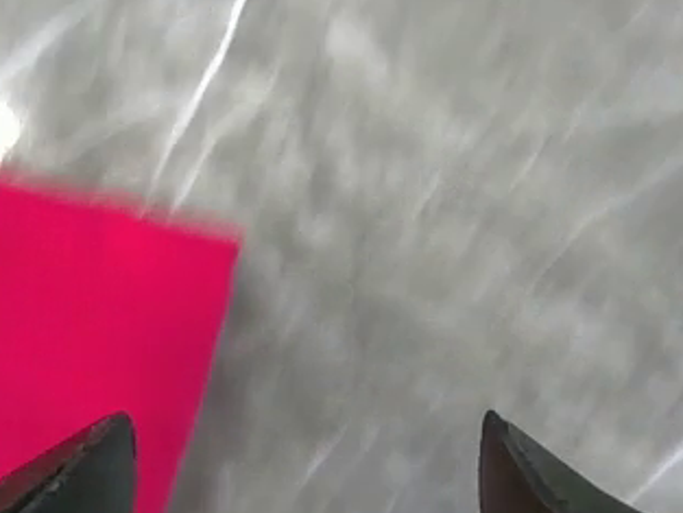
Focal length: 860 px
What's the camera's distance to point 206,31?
8.3 in
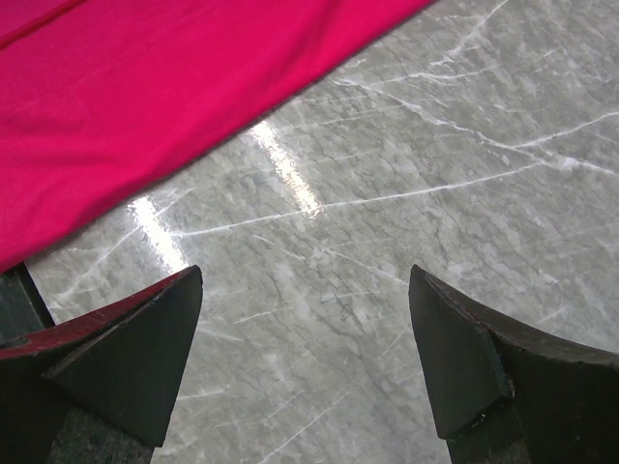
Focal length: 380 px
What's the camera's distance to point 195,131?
12.4 in
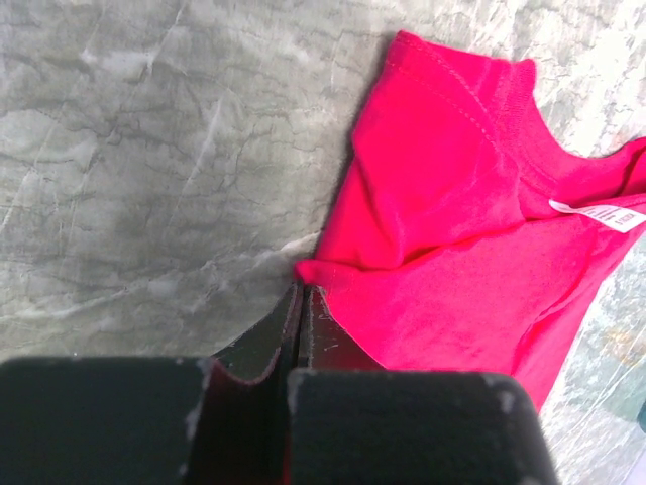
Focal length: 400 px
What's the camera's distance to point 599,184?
9.4 in
